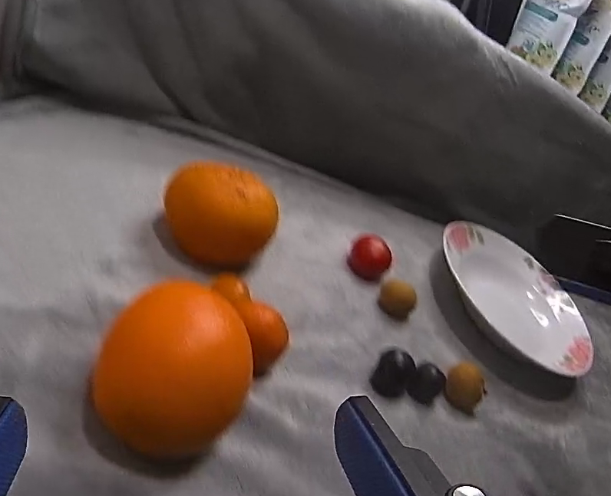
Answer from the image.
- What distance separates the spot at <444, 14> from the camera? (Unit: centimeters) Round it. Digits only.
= 39
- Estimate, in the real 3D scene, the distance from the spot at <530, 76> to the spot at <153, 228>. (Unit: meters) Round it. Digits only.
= 0.39
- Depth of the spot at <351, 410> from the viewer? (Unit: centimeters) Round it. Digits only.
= 11
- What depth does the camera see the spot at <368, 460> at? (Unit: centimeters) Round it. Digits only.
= 10
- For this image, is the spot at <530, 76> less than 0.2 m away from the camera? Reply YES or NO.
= NO
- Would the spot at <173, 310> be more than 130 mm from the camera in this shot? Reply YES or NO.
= YES
